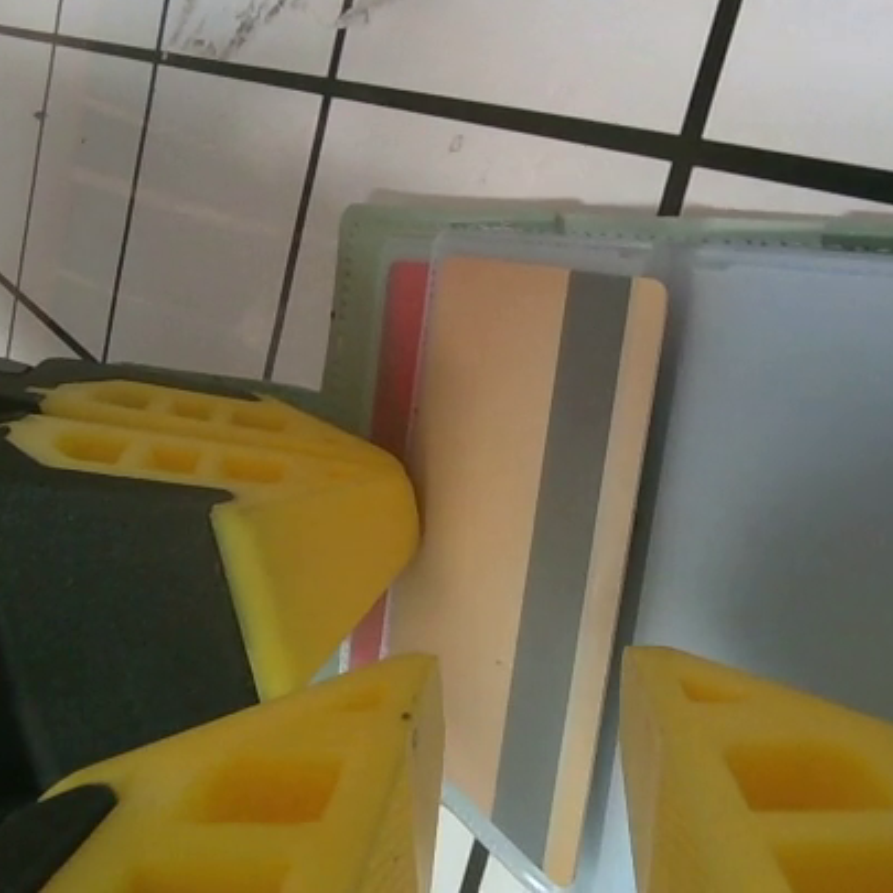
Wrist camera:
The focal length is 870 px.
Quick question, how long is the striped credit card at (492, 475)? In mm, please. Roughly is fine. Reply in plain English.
The actual length of the striped credit card at (492, 475) is close to 86 mm.
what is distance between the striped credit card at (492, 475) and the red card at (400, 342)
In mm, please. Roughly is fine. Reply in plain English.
A straight line from the striped credit card at (492, 475) to the red card at (400, 342) would be 35 mm long.
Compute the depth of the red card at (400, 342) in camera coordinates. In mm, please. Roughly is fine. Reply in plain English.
The camera sees the red card at (400, 342) at a depth of 160 mm.
